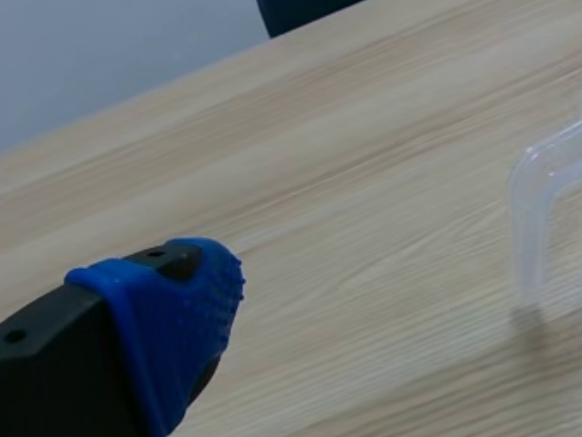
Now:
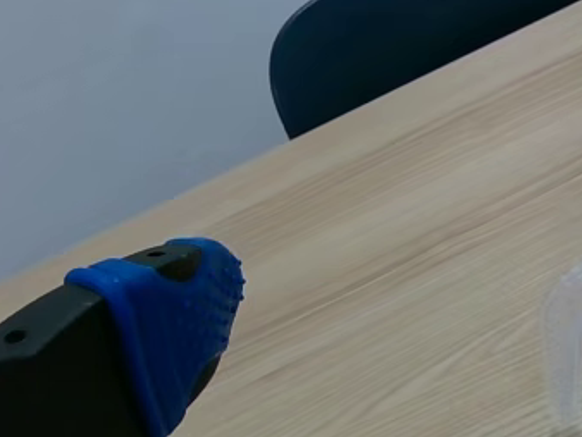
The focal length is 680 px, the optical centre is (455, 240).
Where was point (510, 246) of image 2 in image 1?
[485, 142]
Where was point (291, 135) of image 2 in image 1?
[272, 33]
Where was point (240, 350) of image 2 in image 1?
[211, 231]
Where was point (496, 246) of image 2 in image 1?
[471, 142]
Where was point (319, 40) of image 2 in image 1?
out of view
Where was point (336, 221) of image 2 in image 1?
[314, 115]
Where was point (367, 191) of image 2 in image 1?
[347, 88]
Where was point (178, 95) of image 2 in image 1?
out of view
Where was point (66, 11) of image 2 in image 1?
out of view
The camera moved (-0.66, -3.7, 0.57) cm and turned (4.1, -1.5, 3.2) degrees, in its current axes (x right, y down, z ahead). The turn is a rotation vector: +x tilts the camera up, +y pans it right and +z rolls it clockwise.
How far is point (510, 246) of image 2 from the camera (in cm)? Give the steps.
In image 1: (485, 142)
Lens distortion: small
Corrected for the turn = (485, 142) rotated by (-4.1, 1.5, -3.2) degrees = (498, 189)
Disparity in y = 189 - 246 = -57 px
Pixels from centre = 189 - 240 = -51 px
Depth = (focal length * move down - pixels from centre * move ahead) / disparity = (680 * (-3.7) - (-51) * 0.57) / (-57) = (-2516 - (-29.07)) / (-57) = -2486.93 / (-57) = 43.6 cm
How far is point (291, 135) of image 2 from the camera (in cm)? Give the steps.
In image 1: (272, 33)
Lens distortion: small
Corrected for the turn = (272, 33) rotated by (-4.1, 1.5, -3.2) degrees = (284, 96)
Disparity in y = 96 - 135 = -39 px
Pixels from centre = 96 - 240 = -144 px
Depth = (focal length * move down - pixels from centre * move ahead) / disparity = (680 * (-3.7) - (-144) * 0.57) / (-39) = (-2516 - (-82.08)) / (-39) = -2433.92 / (-39) = 62.4 cm
